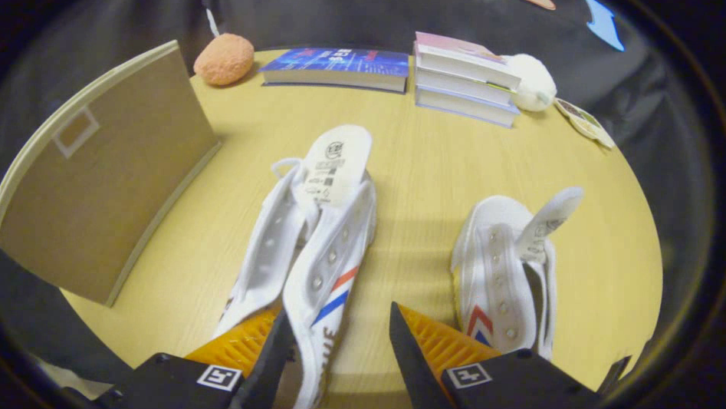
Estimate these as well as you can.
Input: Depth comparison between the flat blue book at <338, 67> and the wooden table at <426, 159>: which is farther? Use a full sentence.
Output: Checking the flat blue book at <338, 67> against the wooden table at <426, 159>, the farther from the camera turns out to be the flat blue book.
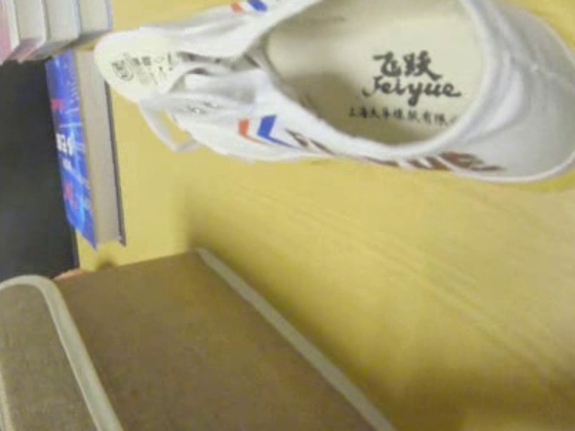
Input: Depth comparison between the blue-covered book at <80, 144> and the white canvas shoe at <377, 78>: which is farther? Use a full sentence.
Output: Checking the blue-covered book at <80, 144> against the white canvas shoe at <377, 78>, the farther from the camera turns out to be the blue-covered book.
